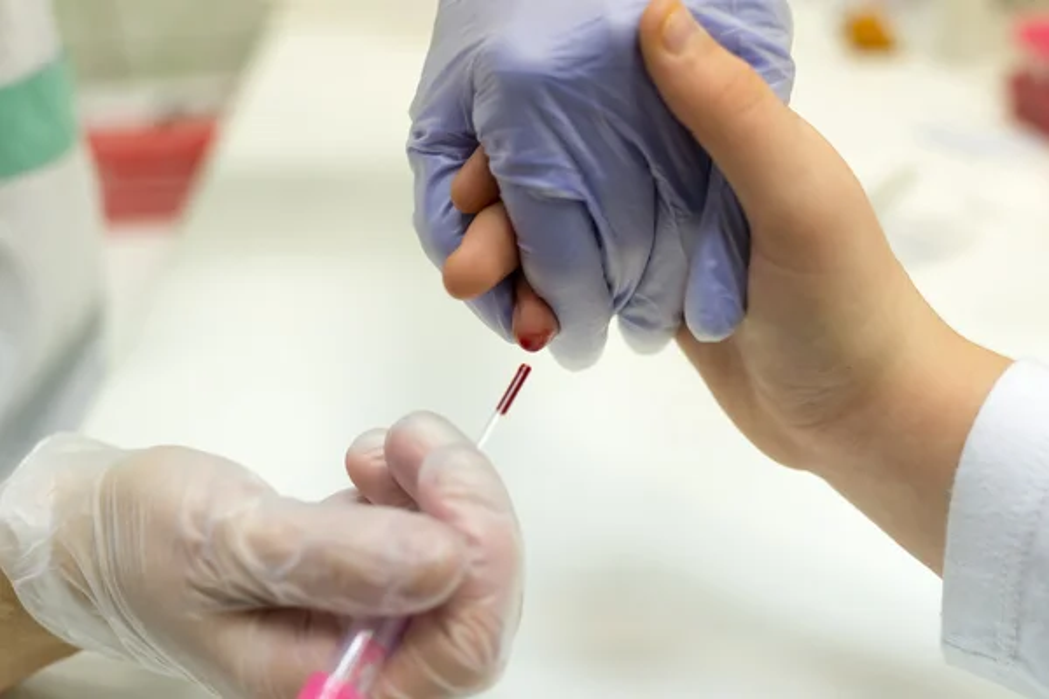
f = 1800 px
[request] Need depth of the red container at [149, 168] from the camera. I need it in centimetres. Format: JSON
[reply] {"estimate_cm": 99.2}
[request] Seen from the camera, which is farther off, the spot at pixel [378, 278] or the spot at pixel [422, 581]? Format: JSON
[reply] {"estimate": "spot at pixel [378, 278]"}
[request] How far does the spot at pixel [535, 170] lie from the point of view of this shot? I need it in centimetres. Format: JSON
[reply] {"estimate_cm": 51.2}
[request] What is the distance between the camera and the spot at pixel [820, 343]? I need it in centimetres. Format: JSON
[reply] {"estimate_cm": 55.4}
[request] how far apart the red container at [149, 168] and the spot at pixel [820, 343]
I need it in centimetres. Format: JSON
[reply] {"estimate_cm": 53.9}
